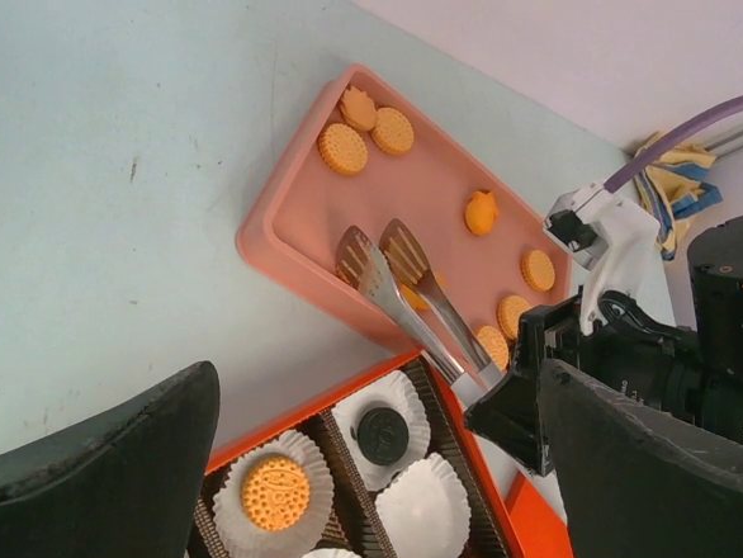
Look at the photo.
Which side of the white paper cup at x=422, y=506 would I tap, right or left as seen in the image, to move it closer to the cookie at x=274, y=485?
right
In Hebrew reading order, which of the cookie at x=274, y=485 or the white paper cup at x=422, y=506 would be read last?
the cookie
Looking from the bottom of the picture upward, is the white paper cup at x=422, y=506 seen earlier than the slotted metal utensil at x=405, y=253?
yes
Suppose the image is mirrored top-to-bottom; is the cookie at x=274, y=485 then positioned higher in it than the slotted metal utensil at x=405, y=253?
yes
